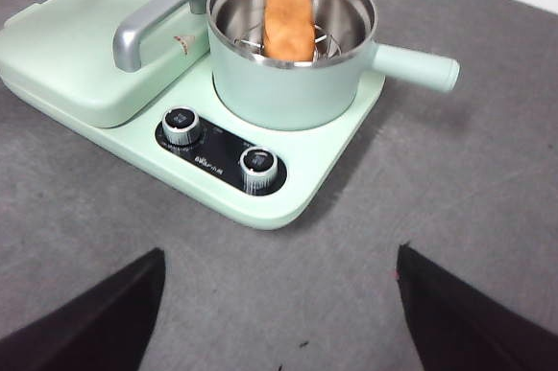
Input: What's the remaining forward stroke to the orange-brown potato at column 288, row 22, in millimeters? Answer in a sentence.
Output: Only counting the approach direction, the orange-brown potato at column 288, row 22 is forward of the fingertip plane by 306 mm.
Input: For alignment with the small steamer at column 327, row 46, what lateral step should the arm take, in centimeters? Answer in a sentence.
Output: The left/right gap between the gripper fingers and the small steamer at column 327, row 46 measures 5.0 cm to the right.
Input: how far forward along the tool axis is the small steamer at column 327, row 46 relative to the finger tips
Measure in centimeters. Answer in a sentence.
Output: The fingertips would come level with the small steamer at column 327, row 46 after a forward move of 35.8 cm.
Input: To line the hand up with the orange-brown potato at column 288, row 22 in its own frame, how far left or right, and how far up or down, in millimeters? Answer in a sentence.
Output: The alignment correction needed for the orange-brown potato at column 288, row 22 in gripper coordinates is 8 mm to the right and 45 mm up.
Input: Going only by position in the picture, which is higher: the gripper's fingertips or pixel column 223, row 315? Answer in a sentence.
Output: The gripper's fingertips are higher in the picture.
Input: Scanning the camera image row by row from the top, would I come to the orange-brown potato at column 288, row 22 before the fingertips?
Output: Yes.
